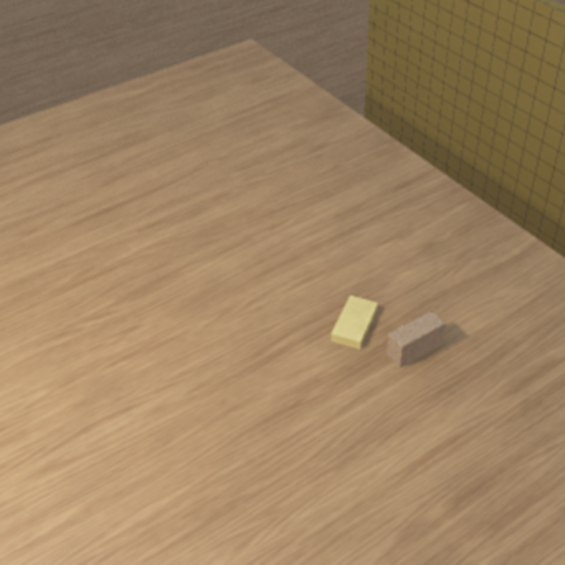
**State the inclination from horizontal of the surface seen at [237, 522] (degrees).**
0

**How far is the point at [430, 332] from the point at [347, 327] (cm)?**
9.0

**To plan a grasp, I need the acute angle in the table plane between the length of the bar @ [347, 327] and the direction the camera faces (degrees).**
24

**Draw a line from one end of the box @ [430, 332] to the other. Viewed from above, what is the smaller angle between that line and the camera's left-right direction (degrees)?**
33

